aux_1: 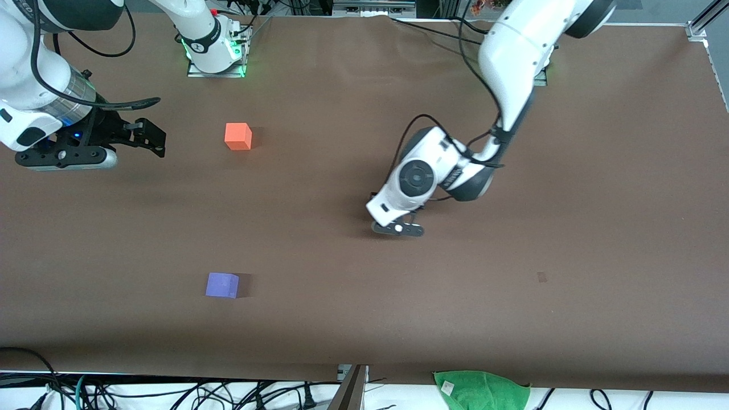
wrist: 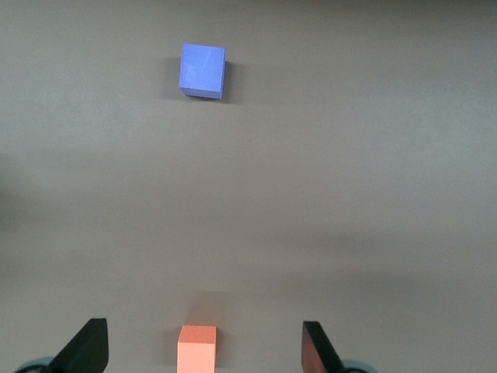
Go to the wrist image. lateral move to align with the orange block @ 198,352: left: 3.7 centimeters
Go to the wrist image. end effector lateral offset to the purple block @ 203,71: left: 2.3 centimeters
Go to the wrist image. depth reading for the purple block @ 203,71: 46.3 centimeters
